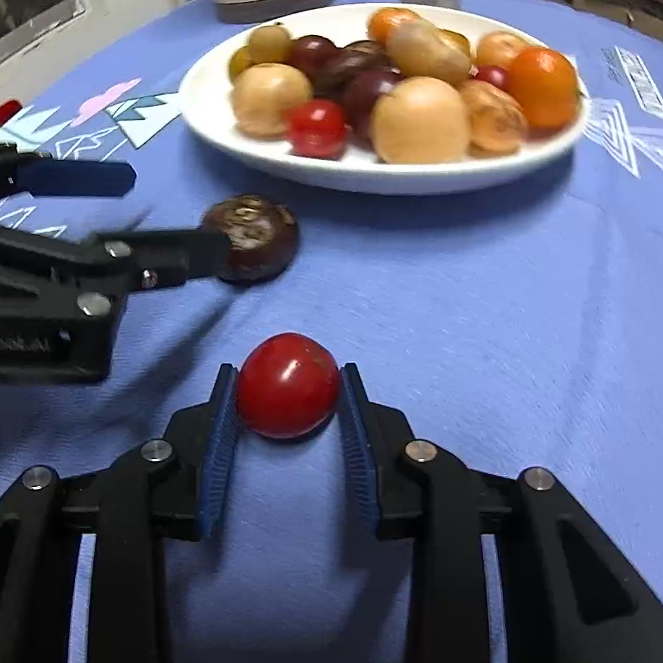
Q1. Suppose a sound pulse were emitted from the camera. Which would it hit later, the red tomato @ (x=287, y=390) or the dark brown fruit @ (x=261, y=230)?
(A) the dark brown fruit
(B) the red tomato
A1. A

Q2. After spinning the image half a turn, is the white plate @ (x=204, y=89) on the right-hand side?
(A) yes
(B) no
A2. A

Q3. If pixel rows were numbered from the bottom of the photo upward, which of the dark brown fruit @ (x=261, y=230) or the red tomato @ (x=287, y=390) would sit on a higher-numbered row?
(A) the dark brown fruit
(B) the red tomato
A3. A

